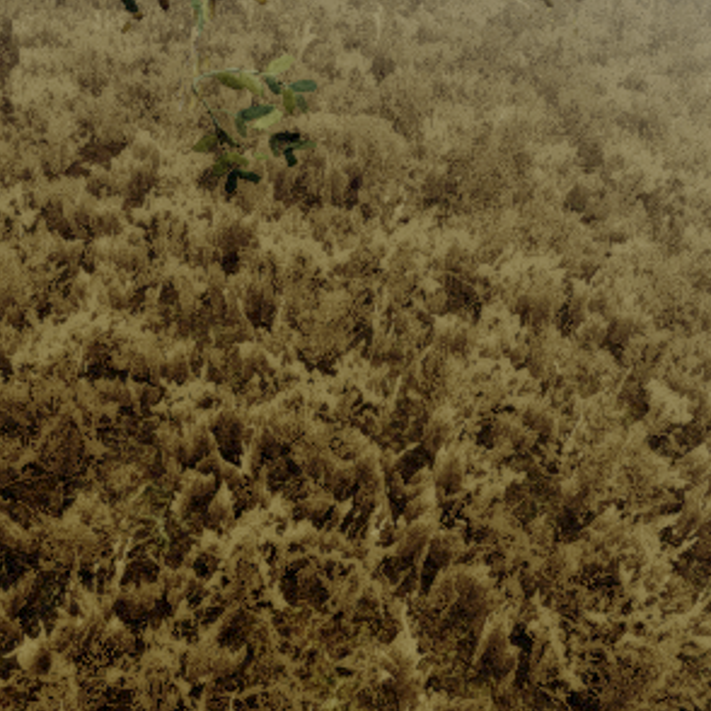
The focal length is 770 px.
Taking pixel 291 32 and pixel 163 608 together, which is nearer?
pixel 163 608

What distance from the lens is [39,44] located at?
6.88 meters

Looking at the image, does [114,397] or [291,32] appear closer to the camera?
[114,397]

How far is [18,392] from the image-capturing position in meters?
3.97

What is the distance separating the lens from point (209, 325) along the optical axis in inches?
207

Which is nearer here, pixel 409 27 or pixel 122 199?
pixel 122 199

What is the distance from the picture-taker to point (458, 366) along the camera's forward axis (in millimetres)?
4550

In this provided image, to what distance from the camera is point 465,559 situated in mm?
4294

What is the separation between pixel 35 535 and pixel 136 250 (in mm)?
2126

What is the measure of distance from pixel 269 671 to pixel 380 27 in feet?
22.5

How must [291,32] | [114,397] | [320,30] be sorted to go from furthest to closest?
[320,30], [291,32], [114,397]

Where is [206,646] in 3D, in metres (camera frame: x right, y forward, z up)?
(-0.62, 3.44, -1.20)

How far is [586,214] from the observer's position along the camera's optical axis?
714 cm

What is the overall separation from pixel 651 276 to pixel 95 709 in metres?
4.66

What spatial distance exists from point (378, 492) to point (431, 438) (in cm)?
58

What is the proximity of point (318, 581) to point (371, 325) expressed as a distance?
202 cm

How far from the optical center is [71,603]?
3749 mm

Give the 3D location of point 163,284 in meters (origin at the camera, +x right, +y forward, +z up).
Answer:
(-1.34, 5.45, 0.53)

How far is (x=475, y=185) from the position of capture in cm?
666

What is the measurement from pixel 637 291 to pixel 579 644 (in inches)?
121

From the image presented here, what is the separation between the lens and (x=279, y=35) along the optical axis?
8052 mm

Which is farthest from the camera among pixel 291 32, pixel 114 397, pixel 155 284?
pixel 291 32

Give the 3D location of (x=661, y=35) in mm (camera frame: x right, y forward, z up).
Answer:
(4203, 10037, 4416)
